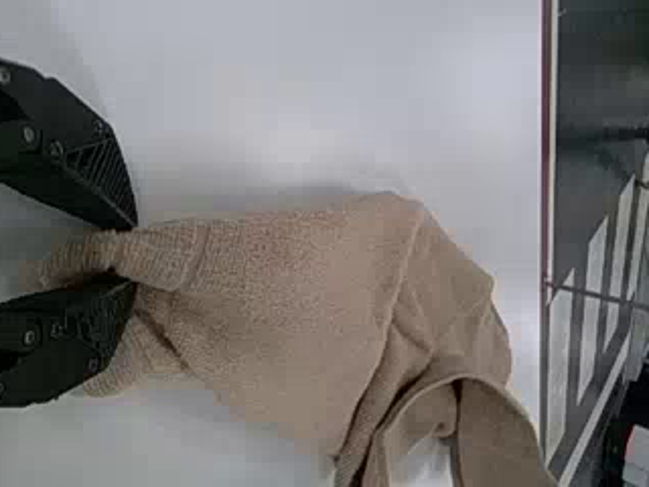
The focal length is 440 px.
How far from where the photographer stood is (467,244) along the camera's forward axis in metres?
0.455

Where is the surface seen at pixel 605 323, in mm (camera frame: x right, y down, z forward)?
(3206, 920, 5305)

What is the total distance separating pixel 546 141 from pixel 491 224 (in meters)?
2.773

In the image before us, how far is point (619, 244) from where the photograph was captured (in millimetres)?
5113

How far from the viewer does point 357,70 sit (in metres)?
0.293

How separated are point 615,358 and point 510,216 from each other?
6.914 m

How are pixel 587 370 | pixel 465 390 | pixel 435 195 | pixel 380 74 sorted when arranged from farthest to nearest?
pixel 587 370 → pixel 465 390 → pixel 435 195 → pixel 380 74

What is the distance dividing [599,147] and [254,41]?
4315mm

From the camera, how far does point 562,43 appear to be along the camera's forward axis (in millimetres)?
2765

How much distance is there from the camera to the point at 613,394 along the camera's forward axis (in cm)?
627.6

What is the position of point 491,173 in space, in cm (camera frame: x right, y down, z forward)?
(16.8, -7.1, 46.1)

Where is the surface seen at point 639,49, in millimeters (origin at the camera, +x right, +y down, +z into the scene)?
(2822, -1746, 4174)

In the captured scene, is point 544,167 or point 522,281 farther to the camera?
point 544,167

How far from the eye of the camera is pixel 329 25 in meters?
0.267

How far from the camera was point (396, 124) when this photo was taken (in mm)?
336

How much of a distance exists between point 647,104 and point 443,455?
5.649 metres

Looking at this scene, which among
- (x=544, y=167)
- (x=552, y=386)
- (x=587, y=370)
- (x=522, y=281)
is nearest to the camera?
(x=522, y=281)

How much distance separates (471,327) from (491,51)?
260 mm

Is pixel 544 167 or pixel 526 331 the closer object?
pixel 526 331

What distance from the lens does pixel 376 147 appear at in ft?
1.065

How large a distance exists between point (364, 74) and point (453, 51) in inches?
4.49

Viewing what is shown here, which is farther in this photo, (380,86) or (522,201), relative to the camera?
(522,201)

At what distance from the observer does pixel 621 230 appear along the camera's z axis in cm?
508.7
